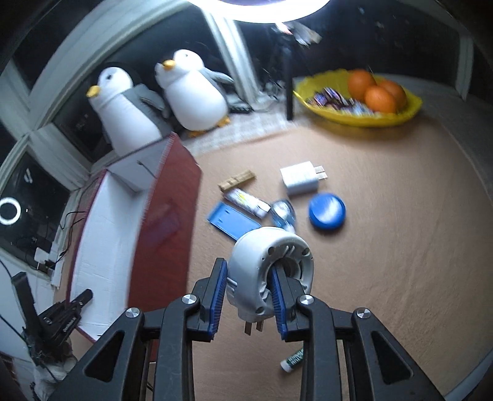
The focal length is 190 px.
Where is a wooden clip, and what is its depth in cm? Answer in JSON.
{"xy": [236, 179], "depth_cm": 29.0}
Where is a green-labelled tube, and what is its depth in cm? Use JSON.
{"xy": [293, 361], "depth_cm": 15.4}
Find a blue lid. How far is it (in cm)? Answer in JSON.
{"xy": [327, 213], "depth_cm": 22.6}
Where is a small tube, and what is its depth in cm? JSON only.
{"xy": [246, 202], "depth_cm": 27.3}
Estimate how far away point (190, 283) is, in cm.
24.7
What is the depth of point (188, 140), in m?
0.427
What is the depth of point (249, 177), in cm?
29.5
